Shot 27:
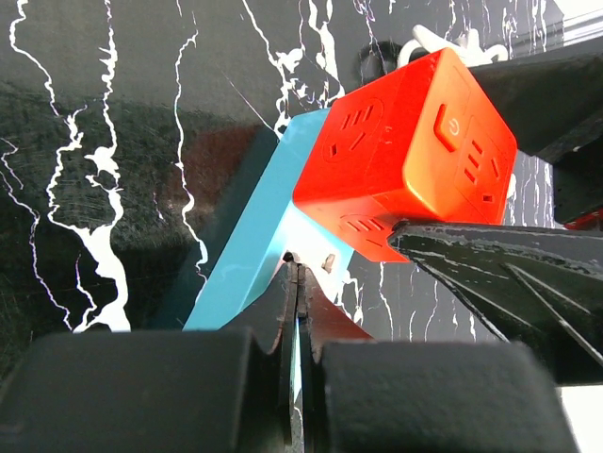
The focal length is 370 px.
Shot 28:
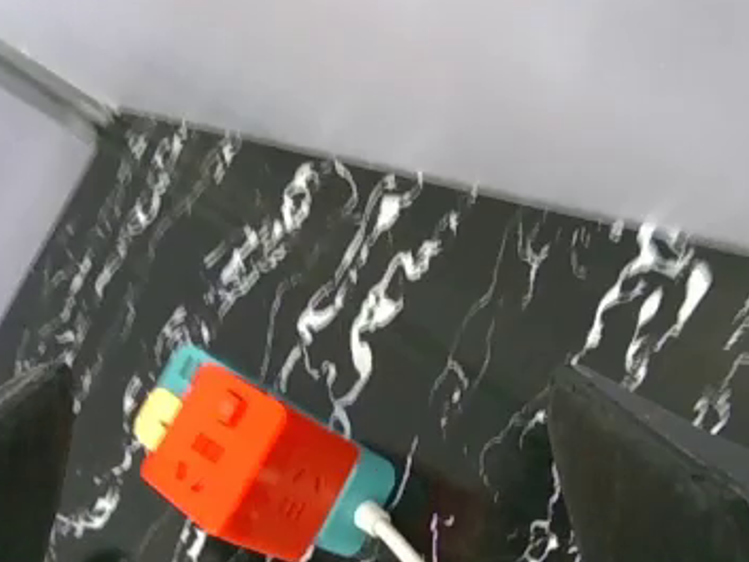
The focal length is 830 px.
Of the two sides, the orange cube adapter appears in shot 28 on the left.
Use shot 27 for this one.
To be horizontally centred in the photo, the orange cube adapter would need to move left.
